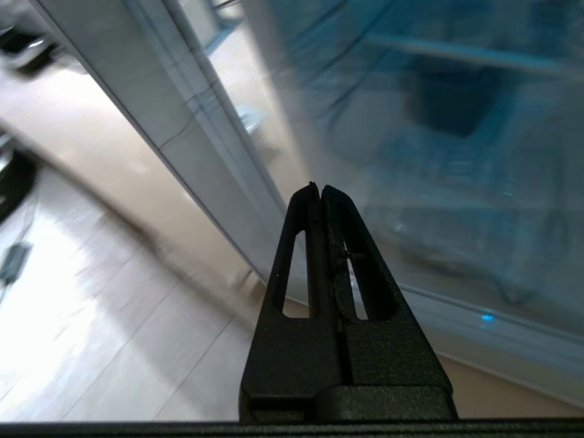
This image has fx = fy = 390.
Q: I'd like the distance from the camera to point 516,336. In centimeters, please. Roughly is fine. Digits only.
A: 36
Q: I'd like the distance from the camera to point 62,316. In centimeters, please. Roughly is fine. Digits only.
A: 177
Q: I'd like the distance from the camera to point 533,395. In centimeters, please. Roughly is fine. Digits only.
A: 34
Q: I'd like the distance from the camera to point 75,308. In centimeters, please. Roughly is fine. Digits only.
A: 177
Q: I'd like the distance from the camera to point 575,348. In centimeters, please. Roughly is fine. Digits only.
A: 34
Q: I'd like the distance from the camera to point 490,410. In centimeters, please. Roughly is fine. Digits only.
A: 34
